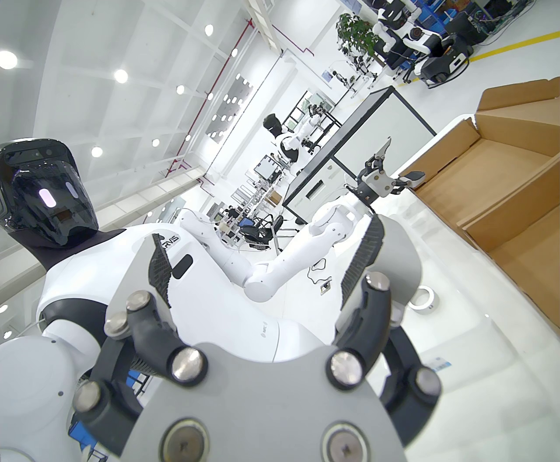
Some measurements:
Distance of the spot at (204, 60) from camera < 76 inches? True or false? False.
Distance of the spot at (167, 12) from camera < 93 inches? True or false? False.
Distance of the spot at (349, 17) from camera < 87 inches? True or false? False.
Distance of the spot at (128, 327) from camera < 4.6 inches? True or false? True.
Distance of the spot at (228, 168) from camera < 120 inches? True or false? False.
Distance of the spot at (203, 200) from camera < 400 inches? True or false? True.
